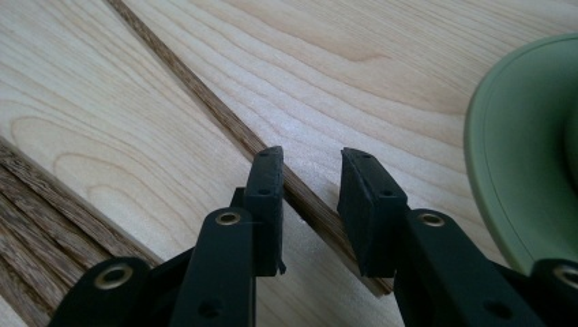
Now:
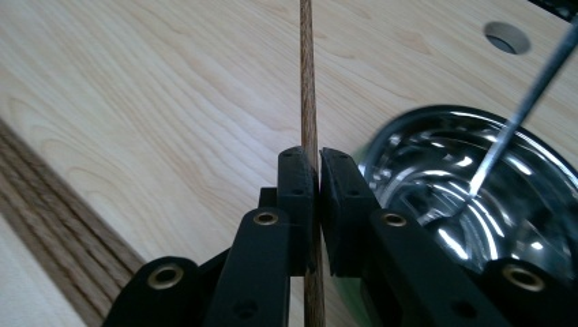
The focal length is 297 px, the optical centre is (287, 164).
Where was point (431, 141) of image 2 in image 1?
out of view
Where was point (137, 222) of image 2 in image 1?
[174, 226]
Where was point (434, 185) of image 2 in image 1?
out of view
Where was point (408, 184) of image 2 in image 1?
out of view
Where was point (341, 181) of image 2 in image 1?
on the gripper
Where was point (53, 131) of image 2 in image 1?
[27, 104]
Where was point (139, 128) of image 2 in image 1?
[154, 84]
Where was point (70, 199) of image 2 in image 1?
[62, 202]
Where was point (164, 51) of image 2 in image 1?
out of view
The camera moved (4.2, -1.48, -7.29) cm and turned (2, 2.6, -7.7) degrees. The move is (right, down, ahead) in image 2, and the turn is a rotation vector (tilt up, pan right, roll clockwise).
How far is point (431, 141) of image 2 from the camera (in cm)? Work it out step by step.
In image 1: out of view, so can't triangulate
Depth ≈ 18.3 cm
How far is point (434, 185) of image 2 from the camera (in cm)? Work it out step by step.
In image 1: out of view, so can't triangulate
Depth ≈ 19.2 cm
